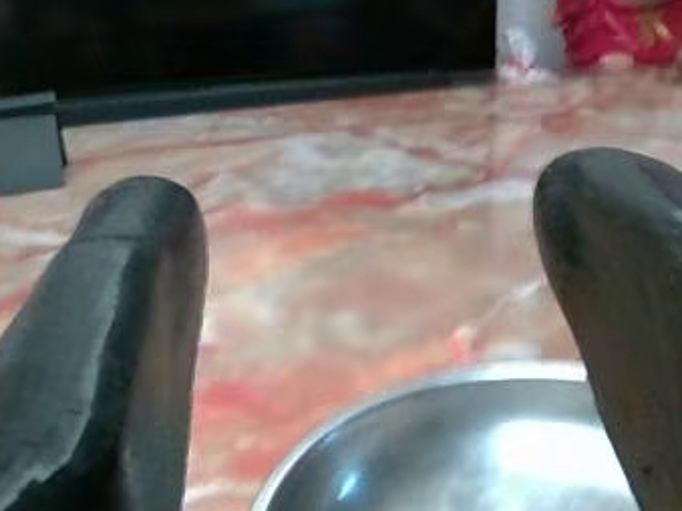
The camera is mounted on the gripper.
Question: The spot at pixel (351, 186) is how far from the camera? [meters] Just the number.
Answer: 0.640

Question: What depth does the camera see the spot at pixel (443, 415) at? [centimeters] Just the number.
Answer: 30.4

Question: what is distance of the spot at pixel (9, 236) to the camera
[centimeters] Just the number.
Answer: 57.1

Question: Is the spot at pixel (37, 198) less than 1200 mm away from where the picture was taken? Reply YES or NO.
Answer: YES

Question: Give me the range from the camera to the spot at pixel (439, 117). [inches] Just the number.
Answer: 32.7

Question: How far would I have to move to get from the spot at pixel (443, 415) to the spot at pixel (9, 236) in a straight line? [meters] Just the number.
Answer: 0.392

